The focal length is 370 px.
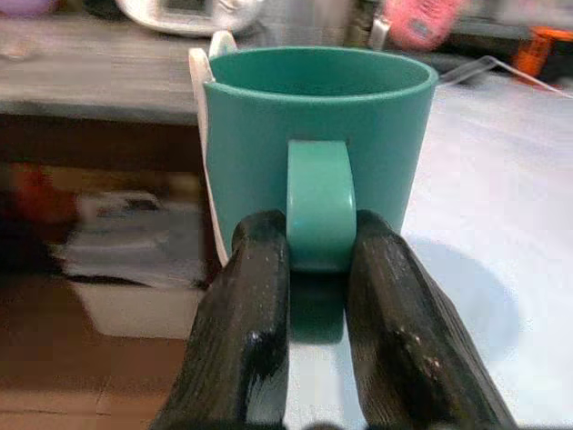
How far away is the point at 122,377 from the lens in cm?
90.0

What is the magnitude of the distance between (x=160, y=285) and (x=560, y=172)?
2.576 ft

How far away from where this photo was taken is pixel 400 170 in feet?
0.376

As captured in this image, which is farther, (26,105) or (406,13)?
(406,13)

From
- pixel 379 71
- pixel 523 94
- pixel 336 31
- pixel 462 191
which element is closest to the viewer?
pixel 379 71

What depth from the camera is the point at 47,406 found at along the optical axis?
84.1 centimetres

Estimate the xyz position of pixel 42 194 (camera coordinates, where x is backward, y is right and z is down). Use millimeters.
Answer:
(-1011, -671, -58)

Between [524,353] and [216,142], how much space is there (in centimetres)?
15.5

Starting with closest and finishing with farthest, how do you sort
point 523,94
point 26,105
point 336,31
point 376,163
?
point 376,163 < point 26,105 < point 523,94 < point 336,31

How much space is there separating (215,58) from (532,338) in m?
0.181

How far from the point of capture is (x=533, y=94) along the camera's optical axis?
572 mm

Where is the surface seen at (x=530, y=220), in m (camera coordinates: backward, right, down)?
(-0.252, 0.166, 0.004)

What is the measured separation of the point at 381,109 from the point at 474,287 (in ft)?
0.449

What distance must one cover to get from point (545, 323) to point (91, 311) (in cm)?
99.6

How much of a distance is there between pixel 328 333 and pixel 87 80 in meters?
0.479

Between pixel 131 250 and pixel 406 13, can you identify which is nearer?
pixel 406 13

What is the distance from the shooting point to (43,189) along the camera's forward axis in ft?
3.293

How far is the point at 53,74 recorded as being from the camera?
1.509ft

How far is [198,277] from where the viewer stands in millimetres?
856

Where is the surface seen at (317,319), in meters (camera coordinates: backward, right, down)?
(-0.090, 0.008, 0.025)

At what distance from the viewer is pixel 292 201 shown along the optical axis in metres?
0.080

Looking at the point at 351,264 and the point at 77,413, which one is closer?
the point at 351,264

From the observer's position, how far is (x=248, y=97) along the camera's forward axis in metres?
0.093
